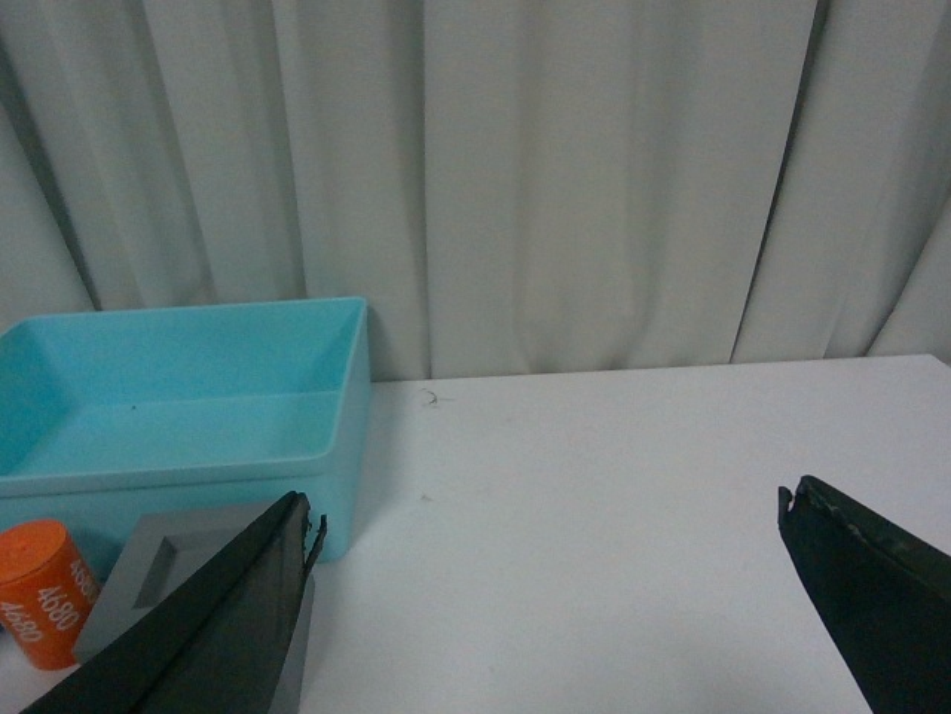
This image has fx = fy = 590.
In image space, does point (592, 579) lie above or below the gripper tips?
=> below
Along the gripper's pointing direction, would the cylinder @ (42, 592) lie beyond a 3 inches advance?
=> yes
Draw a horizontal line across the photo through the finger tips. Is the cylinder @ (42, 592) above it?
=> no
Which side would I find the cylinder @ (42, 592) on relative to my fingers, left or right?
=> left
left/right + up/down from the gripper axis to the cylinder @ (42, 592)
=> 9.9 inches left, 8.1 inches down
